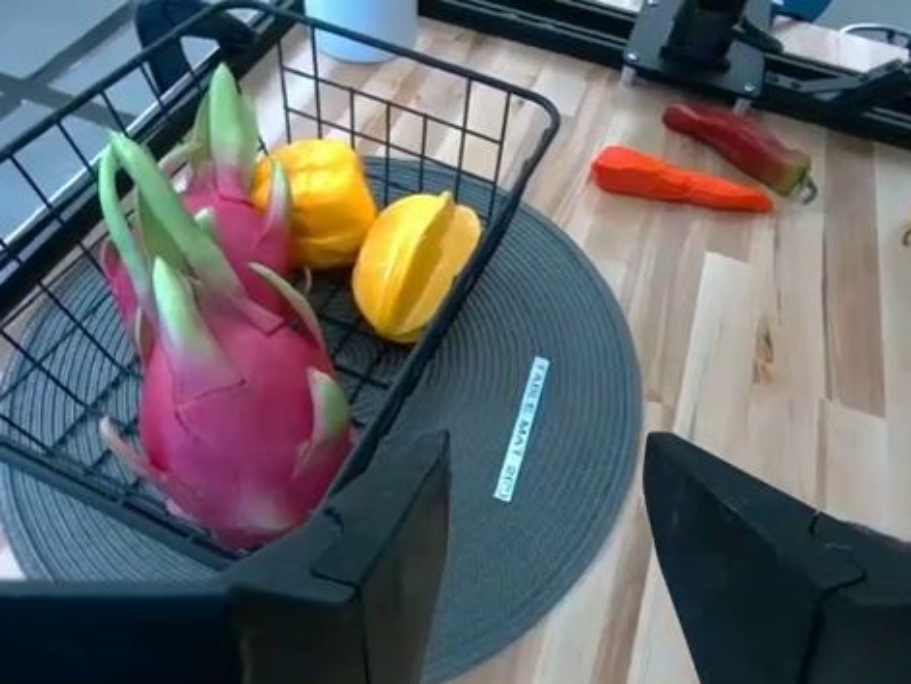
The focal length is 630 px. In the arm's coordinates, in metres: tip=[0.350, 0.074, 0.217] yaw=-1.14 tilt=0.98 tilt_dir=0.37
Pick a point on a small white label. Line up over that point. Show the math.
Small white label: at (539, 373)
Going straight down, the gripper lands at: (482, 675)
Error right in the image ≈ 0.032 m
Error up in the image ≈ 0.167 m
Image right, in the arm's axes = (cos(yaw), sin(yaw)) = (cos(-1.14), sin(-1.14)) = (0.418, -0.909)
Image up, in the arm's axes = (-sin(yaw), cos(yaw)) = (0.909, 0.418)
Move = error right · image right + error up · image up = 0.032 · (0.418, -0.909) + 0.167 · (0.909, 0.418) = (0.165, 0.041) m
Goal = tip + move = (0.350, 0.074) + (0.165, 0.041) = (0.515, 0.115) m
Distance to move = √(0.165² + 0.041²) = 0.170 m
Lined up before moving (within 0.02 m)? 0.170 ≥ 0.02, so no
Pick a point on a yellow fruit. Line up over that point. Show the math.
Yellow fruit: at (423, 238)
Going straight down, the gripper lands at: (482, 675)
Error right in the image ≈ -0.042 m
Error up in the image ≈ 0.213 m
Image right, in the arm's axes = (cos(yaw), sin(yaw)) = (cos(-1.14), sin(-1.14)) = (0.418, -0.909)
Image up, in the arm's axes = (-sin(yaw), cos(yaw)) = (0.909, 0.418)
Move = error right · image right + error up · image up = -0.042 · (0.418, -0.909) + 0.213 · (0.909, 0.418) = (0.176, 0.127) m
Goal = tip + move = (0.350, 0.074) + (0.176, 0.127) = (0.526, 0.201) m
Distance to move = √(0.176² + 0.127²) = 0.217 m
Lined up before moving (within 0.02 m)? 0.217 ≥ 0.02, so no
